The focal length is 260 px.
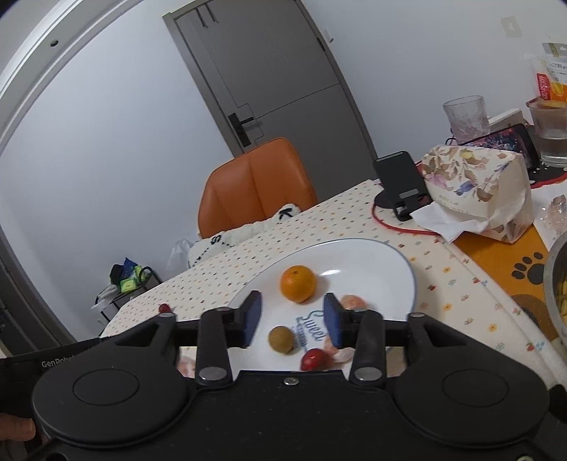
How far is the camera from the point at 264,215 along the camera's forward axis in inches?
35.15

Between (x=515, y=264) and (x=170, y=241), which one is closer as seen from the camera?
(x=515, y=264)

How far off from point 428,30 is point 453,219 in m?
0.759

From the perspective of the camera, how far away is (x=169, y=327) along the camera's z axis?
8.0 centimetres

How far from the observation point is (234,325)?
0.319 ft

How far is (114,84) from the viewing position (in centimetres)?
133.5

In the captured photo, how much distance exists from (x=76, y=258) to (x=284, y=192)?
2.132 meters

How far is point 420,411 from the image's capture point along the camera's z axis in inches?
1.58

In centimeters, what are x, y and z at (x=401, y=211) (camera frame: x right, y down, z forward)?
(15.3, -3.2, 34.7)

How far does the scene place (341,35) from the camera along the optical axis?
3.768ft

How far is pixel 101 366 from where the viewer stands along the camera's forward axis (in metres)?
0.048

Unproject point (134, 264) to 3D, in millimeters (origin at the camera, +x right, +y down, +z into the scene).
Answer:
(-1228, 230, 1810)

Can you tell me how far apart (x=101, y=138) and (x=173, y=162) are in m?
0.637

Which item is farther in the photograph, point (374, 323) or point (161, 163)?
point (161, 163)

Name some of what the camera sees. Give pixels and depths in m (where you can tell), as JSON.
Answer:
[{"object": "floral tissue pack", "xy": [478, 192], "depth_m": 0.212}, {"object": "red cable", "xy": [408, 230]}]

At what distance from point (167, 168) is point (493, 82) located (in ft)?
5.926

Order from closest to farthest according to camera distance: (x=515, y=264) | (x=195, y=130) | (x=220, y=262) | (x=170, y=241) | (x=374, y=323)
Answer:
(x=374, y=323), (x=515, y=264), (x=220, y=262), (x=195, y=130), (x=170, y=241)

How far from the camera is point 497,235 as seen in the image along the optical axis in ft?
0.696
